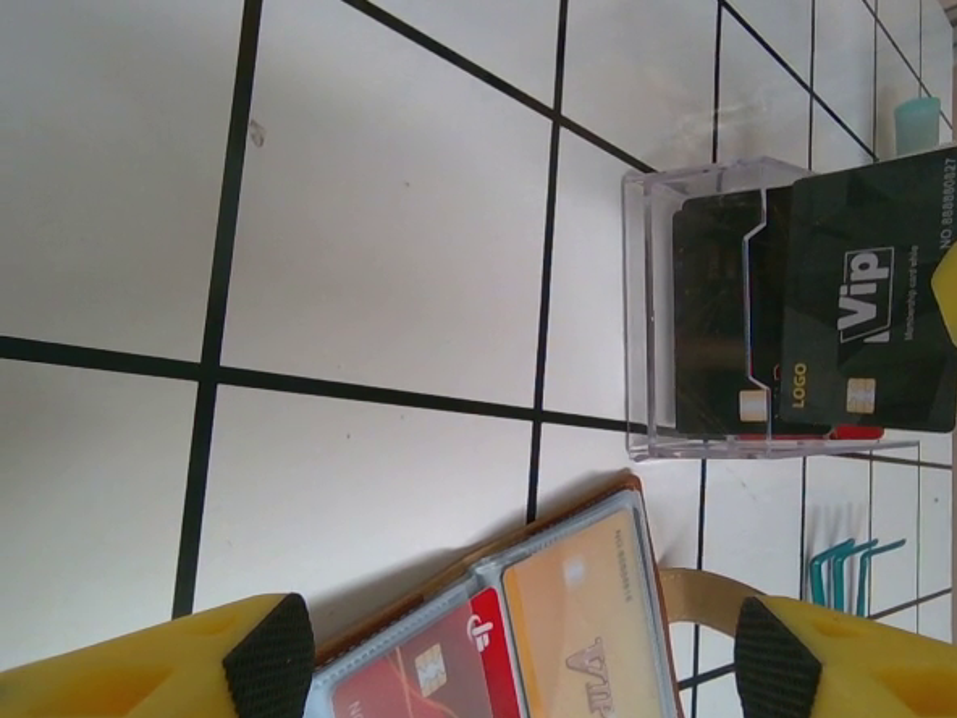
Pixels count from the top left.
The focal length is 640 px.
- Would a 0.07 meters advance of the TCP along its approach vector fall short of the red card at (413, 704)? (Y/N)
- N.
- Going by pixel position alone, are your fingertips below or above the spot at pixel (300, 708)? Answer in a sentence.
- In the image, the fingertips are above the spot at pixel (300, 708).
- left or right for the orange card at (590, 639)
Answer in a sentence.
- Horizontally, the orange card at (590, 639) is offset from the gripper to the right.
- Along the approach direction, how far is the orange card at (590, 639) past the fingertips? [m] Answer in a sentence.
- The orange card at (590, 639) lies ahead of the gripper tips, along the gripper axis, by 0.075 meters.
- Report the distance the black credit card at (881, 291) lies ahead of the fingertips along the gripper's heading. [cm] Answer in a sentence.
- The fingertips would draw even with the black credit card at (881, 291) after a forward move of 12.4 centimeters.
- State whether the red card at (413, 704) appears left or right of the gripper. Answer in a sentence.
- For alignment with the red card at (413, 704), the direction of travel is left.
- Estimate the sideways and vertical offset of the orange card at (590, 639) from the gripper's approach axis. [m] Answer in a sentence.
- Aligning the claw with the orange card at (590, 639) in the gripper's frame takes 0.022 meters right and 0.085 meters down.
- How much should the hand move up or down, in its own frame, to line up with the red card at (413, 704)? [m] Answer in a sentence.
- For the arm to point straight at the red card at (413, 704), its up/down shift in the tool frame is 0.061 meters down.
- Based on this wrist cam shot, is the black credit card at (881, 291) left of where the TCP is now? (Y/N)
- N.
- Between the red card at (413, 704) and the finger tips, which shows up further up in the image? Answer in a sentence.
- The finger tips are further up in the image.
